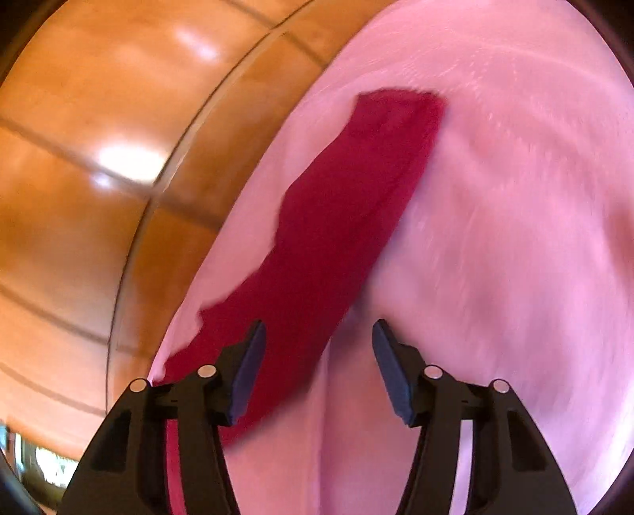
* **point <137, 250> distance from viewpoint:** 39.2 cm
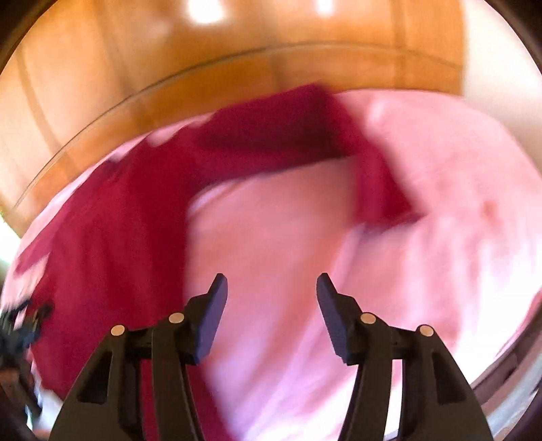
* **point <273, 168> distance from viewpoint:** 28.0 cm
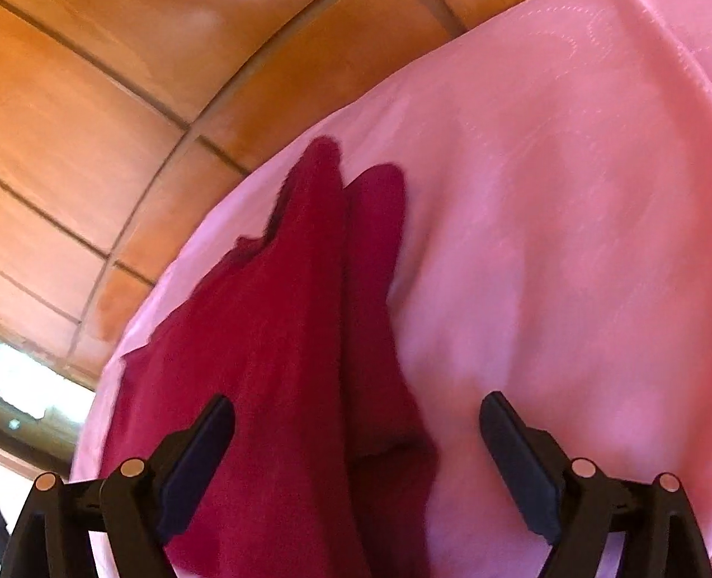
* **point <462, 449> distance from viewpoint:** 10.9 cm
